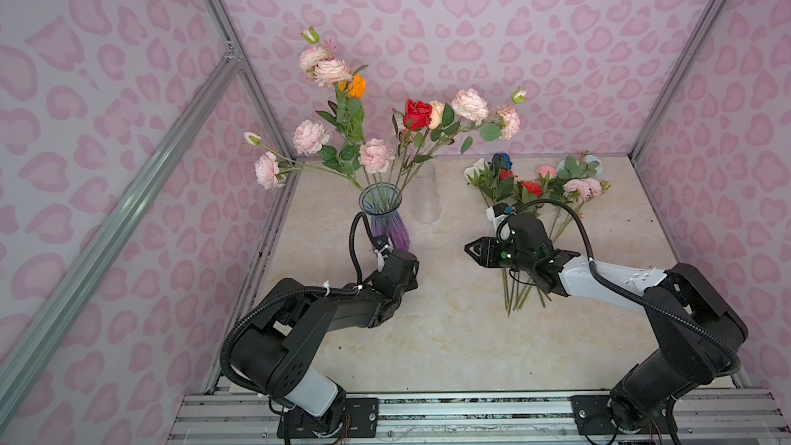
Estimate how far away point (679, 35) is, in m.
0.952
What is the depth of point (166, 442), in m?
0.723
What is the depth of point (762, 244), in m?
0.795
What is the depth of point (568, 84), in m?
1.065
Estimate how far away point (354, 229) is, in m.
0.714
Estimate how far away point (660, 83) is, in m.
1.066
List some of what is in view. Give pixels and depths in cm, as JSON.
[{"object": "diagonal aluminium frame strut", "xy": [227, 71], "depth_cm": 88.5}, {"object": "aluminium base rail", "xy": [697, 415], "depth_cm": 75.6}, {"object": "left aluminium frame strut", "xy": [224, 12], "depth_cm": 87.5}]
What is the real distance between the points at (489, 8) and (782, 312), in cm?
93.6
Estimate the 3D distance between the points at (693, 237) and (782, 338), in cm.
31.4
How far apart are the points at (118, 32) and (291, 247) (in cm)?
60.5
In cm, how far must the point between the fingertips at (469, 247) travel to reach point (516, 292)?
17.4
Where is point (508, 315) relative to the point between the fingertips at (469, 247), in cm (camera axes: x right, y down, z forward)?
9.7, 16.6, -0.3
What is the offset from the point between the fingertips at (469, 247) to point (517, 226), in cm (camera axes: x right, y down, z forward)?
8.3, -7.1, -17.9
